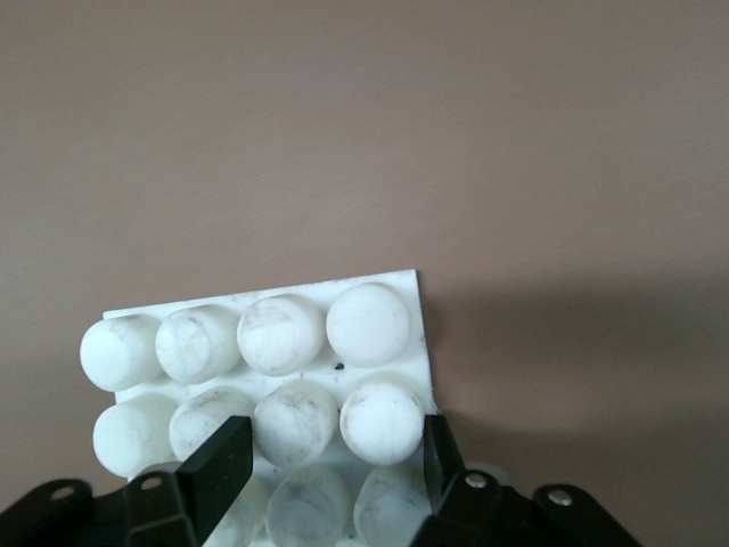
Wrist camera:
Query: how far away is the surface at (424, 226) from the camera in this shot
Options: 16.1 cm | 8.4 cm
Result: 16.1 cm
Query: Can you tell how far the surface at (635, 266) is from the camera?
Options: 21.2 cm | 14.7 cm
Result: 14.7 cm
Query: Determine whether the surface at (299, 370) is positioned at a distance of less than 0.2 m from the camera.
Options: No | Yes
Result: Yes
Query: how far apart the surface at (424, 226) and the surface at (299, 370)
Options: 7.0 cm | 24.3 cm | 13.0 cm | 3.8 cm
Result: 7.0 cm
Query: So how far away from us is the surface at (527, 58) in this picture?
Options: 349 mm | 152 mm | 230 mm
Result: 152 mm
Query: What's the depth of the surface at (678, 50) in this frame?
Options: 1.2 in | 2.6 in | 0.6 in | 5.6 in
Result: 5.6 in
